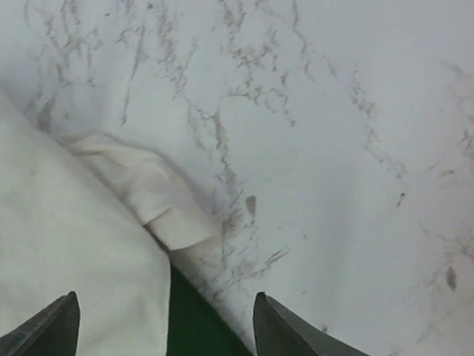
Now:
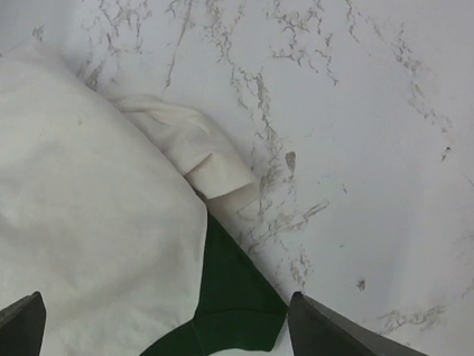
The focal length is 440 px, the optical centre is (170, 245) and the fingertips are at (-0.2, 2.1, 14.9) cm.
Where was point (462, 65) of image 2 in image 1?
[414, 109]
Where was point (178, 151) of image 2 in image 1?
[138, 198]
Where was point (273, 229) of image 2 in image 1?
[237, 276]
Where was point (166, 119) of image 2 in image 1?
[123, 161]
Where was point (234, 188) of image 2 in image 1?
[195, 241]
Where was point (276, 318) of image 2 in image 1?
out of view
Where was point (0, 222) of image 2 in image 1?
out of view
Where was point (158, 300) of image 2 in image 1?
[126, 352]
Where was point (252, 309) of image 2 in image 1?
out of view
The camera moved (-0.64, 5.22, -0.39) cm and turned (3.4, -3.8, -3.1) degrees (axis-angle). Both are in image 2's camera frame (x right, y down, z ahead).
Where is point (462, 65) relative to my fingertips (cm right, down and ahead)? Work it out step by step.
Same point in image 1: (414, 109)
Lens distortion: small
Corrected for the turn = (414, 109) rotated by (-3.4, 3.8, 3.1) degrees = (456, 147)
Parallax in y = 147 - 65 = 82 px
Pixels from centre = 147 - 245 = -98 px
Depth = (focal length × move down - pixels from centre × move ahead) / parallax = (440 × 5.22 - (-98) × (-0.39)) / 82 = (2296.8 - 38.22) / 82 = 2258.58 / 82 = 27.5 cm
Right of the camera ≈ 18.5 cm
Down from the camera ≈ -11.4 cm
From the fingertips = (right, down, depth) - fingertips = (18.5, -11.4, 27.5) - (-0.2, 2.1, 14.9) = (18.7, -13.5, 12.6) cm
Would the fingertips close on that exact spot? no
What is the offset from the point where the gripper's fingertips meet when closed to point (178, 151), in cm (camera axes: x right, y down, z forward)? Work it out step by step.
Same point in image 1: (138, 198)
Lens distortion: small
Corrected for the turn = (138, 198) rotated by (-3.4, 3.8, 3.1) degrees = (169, 223)
Parallax in y = 223 - 151 = 72 px
Pixels from centre = 223 - 245 = -22 px
Depth = (focal length × move down - pixels from centre × move ahead) / parallax = (440 × 5.22 - (-22) × (-0.39)) / 72 = (2296.8 - 8.58) / 72 = 2288.22 / 72 = 31.8 cm
Right of the camera = (x - centre x) × depth / focal length = (178 - 170) × 31.8 / 440 = 0.6 cm
Down from the camera = (y - centre y) × depth / focal length = (151 - 245) × 31.8 / 440 = -6.8 cm
From the fingertips = (right, down, depth) - fingertips = (0.6, -6.8, 31.8) - (-0.2, 2.1, 14.9) = (0.8, -8.9, 16.9) cm
Would the fingertips close on that exact spot? no
